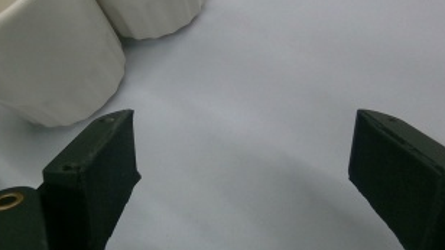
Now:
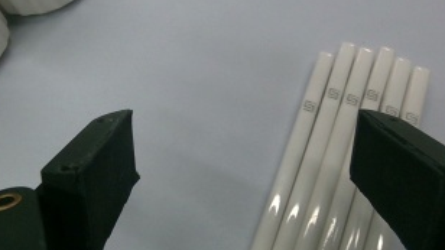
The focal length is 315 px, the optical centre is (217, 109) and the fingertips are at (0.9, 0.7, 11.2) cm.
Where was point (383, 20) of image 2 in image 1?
out of view
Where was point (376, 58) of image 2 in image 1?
out of view
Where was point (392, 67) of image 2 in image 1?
out of view
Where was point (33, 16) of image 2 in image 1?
[147, 40]
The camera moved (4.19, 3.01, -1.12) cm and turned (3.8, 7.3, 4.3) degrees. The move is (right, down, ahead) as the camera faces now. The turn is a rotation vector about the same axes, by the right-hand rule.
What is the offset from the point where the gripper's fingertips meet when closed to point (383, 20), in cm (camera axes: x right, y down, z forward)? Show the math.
In image 1: out of view, so can't triangulate
Depth by eye ≈ 16.1 cm
Right of the camera = (x − centre x) × depth / focal length = (383 − 217) × 16.1 / 315 = 8.5 cm
Down from the camera = (y − centre y) × depth / focal length = (20 − 109) × 16.1 / 315 = -4.5 cm
From the fingertips = (right, down, depth) − fingertips = (8.5, -4.5, 16.1) − (0.9, 0.7, 11.2) = (7.6, -5.2, 4.9) cm
Between the fingers? no
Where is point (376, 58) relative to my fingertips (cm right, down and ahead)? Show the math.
In image 1: out of view, so can't triangulate
Depth by eye ≈ 14.4 cm
Right of the camera = (x − centre x) × depth / focal length = (376 − 217) × 14.4 / 315 = 7.3 cm
Down from the camera = (y − centre y) × depth / focal length = (58 − 109) × 14.4 / 315 = -2.3 cm
From the fingertips = (right, down, depth) − fingertips = (7.3, -2.3, 14.4) − (0.9, 0.7, 11.2) = (6.4, -3.0, 3.2) cm
Between the fingers? no
